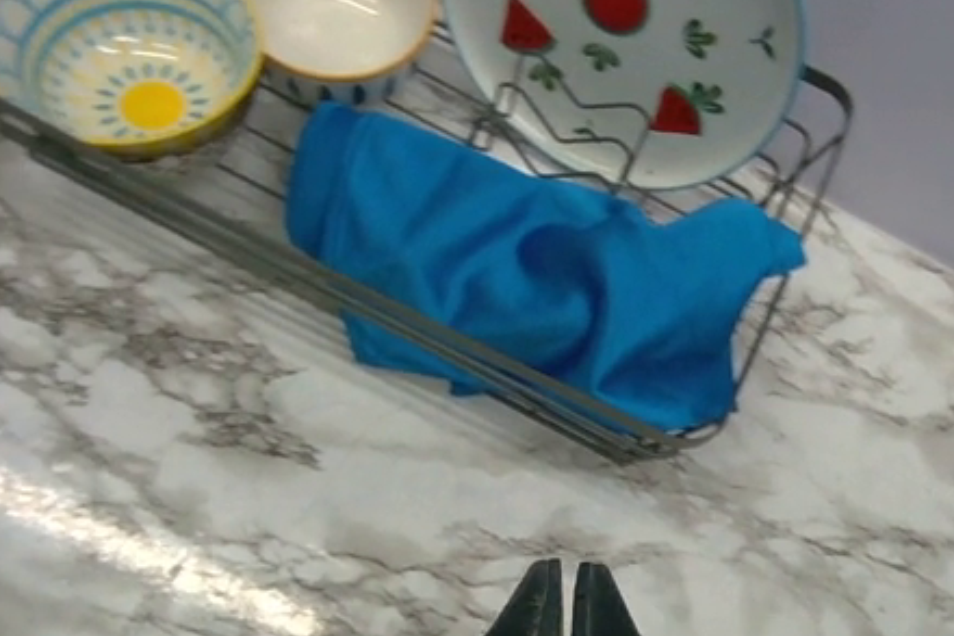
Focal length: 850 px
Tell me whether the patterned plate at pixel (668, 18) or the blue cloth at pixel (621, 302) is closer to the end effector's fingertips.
The blue cloth.
